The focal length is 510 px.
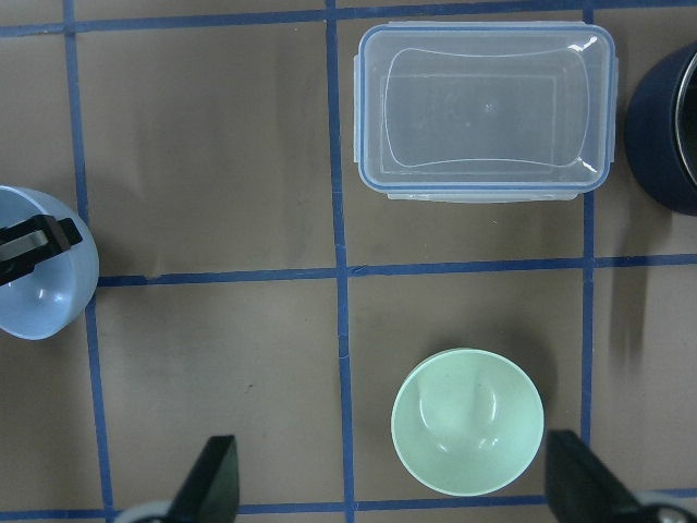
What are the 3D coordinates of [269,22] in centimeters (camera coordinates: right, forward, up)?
(-7.5, 46.7, 22.1)

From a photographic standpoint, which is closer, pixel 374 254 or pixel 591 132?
pixel 591 132

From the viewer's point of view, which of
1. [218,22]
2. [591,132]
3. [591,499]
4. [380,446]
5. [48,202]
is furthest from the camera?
[380,446]

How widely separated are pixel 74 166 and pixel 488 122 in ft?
1.248

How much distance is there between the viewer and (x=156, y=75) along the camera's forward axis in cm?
47.2

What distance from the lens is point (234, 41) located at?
469mm

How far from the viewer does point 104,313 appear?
0.495 m

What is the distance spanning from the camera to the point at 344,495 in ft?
1.679

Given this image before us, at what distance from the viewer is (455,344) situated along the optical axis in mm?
497

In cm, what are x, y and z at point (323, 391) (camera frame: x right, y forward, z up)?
(-2.7, 50.1, -12.9)

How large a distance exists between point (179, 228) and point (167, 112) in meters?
0.109

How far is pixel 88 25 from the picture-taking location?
0.468 metres

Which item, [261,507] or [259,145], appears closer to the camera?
[259,145]

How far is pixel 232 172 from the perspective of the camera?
48.1 cm

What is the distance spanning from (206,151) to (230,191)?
0.043 m

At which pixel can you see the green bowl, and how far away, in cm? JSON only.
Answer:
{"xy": [469, 420], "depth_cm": 49.8}

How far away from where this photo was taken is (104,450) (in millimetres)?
508

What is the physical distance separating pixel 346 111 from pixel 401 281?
6.65 inches
